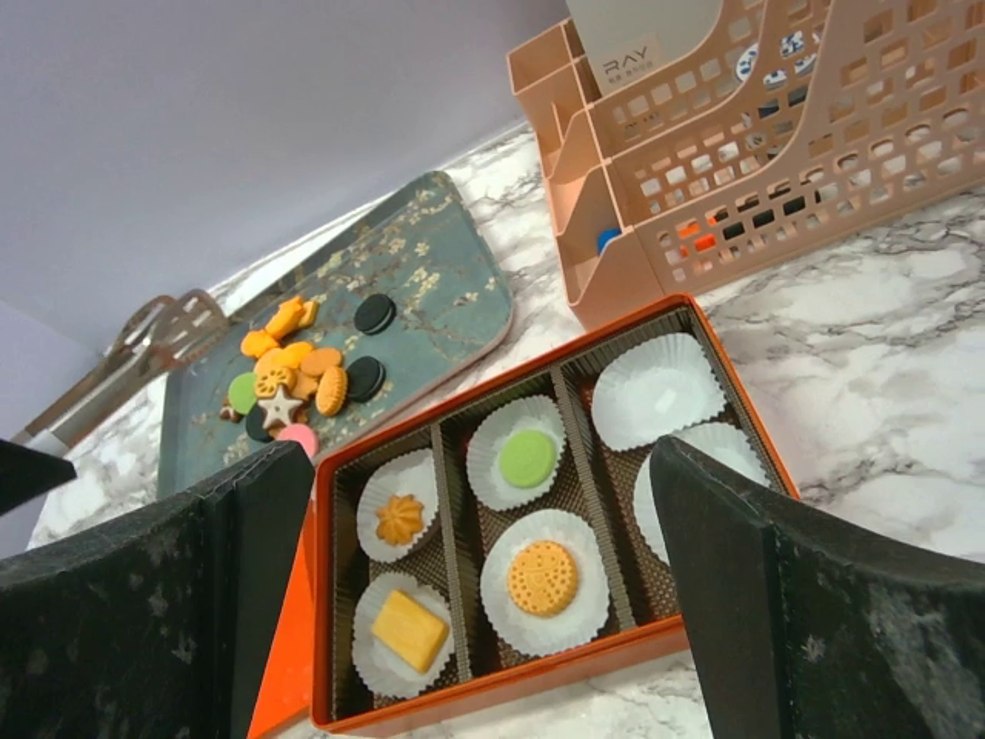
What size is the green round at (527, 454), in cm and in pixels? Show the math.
Actual size ≈ 4.3 cm
Endpoints: (527, 430), (527, 487)
Apparent size = 487 − 430 = 57 px
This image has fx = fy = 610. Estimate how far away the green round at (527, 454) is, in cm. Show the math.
Distance = focal length × actual size ÷ apparent size = 610 × 4.3 ÷ 57 = 46.0 cm
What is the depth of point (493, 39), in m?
0.636
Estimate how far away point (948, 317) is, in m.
0.366
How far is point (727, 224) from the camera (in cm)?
41.3
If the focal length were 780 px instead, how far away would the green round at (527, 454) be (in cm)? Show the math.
Distance = focal length × actual size ÷ apparent size = 780 × 4.3 ÷ 57 = 58.8 cm
